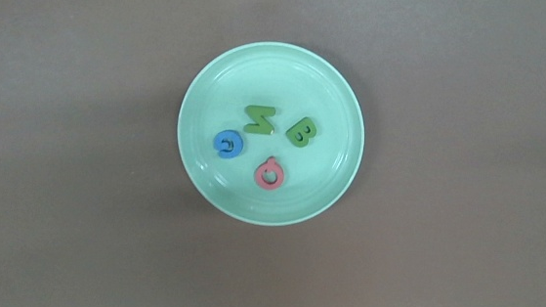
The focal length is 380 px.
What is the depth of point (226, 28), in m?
0.392
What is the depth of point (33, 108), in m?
0.416
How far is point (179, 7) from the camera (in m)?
0.385
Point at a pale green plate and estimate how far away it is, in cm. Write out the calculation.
Position in the image: (281, 76)
Opposite edges: (178, 133), (363, 133)
Size in the image = 363 - 178 = 185 px
Actual size ≈ 19.8 cm
Depth = focal length × actual size / size in the image = 380 × 19.8 / 185 = 40.7 cm
